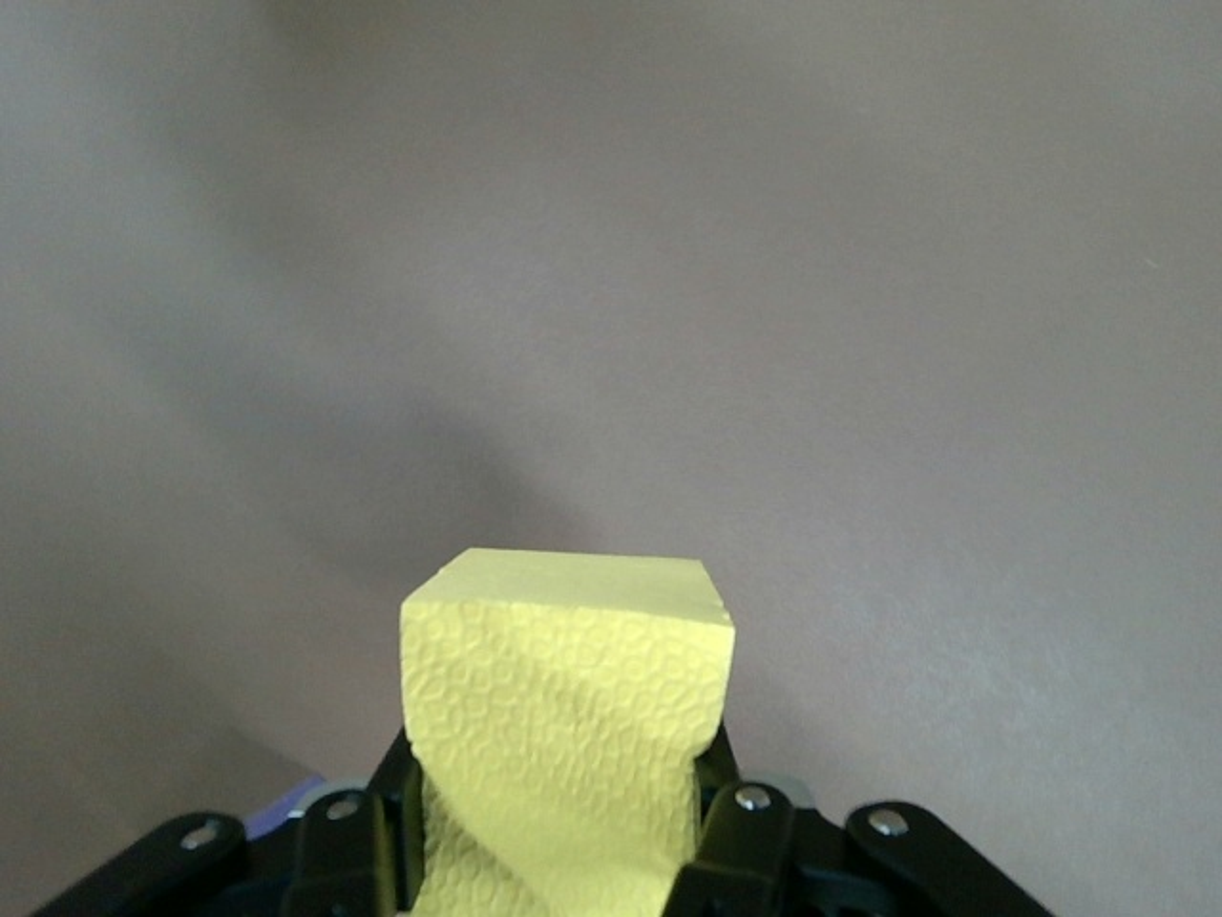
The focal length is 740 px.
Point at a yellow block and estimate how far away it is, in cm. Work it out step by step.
Location: (566, 677)
Edges: (409, 732), (715, 732)
Span in pixels = 715 − 409 = 306 px
Actual span ≈ 5.6 cm
Depth = focal length × actual span ÷ span in pixels = 740 × 5.6 ÷ 306 = 13.5 cm
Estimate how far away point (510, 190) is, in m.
0.33
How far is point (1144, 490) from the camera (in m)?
0.30
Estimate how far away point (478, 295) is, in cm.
32.5
